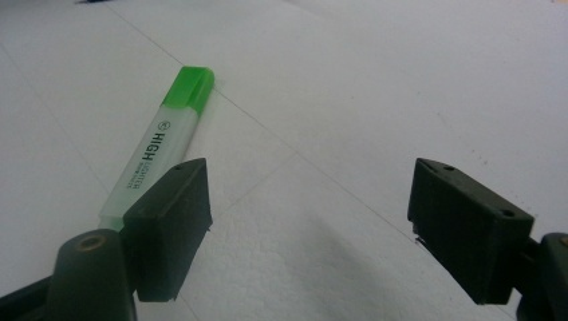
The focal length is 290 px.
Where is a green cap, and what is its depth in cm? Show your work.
Pixel: (192, 86)
Opposite edges: (174, 82), (208, 96)
Span in the image = √((208 − 174)² + (96 − 82)²) = 37 px
Actual span ≈ 2.3 cm
Distance from the camera = focal length × actual span / span in the image = 290 × 2.3 / 37 = 18.0 cm
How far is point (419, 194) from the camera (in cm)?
9.4
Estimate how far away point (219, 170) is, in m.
0.166
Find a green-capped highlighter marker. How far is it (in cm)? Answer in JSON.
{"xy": [162, 147], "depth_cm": 15.7}
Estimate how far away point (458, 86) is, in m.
0.206
